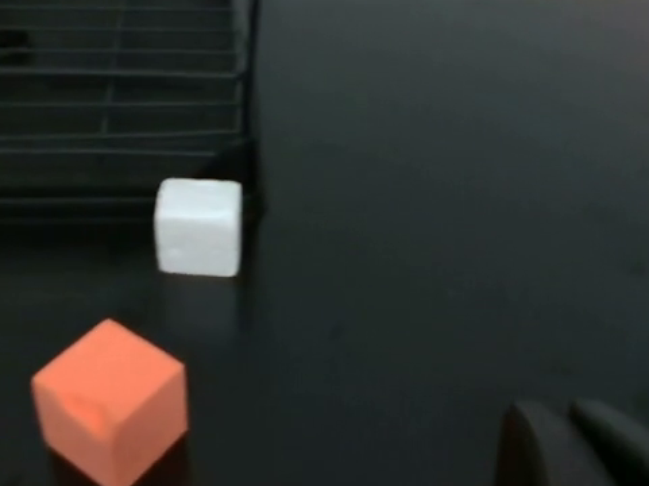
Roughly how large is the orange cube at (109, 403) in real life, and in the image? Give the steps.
Real span: about 5.3 cm
Endpoints: (59, 454), (162, 351)
Span in pixels = sqrt((162 - 59)^2 + (454 - 351)^2) = 146 px
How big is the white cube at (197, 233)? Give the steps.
Real span: about 4.2 cm
Endpoints: (196, 274), (199, 179)
Span in pixels = sqrt((199 - 196)^2 + (274 - 179)^2) = 95 px
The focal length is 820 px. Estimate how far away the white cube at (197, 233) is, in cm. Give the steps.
Distance = focal length * real span / span in pixels = 820 * 4.2 / 95 = 36.3 cm
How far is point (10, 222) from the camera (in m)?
0.39
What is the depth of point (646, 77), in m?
0.52
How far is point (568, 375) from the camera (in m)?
0.33
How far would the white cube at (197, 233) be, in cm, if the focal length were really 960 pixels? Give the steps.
Distance = focal length * real span / span in pixels = 960 * 4.2 / 95 = 42.4 cm
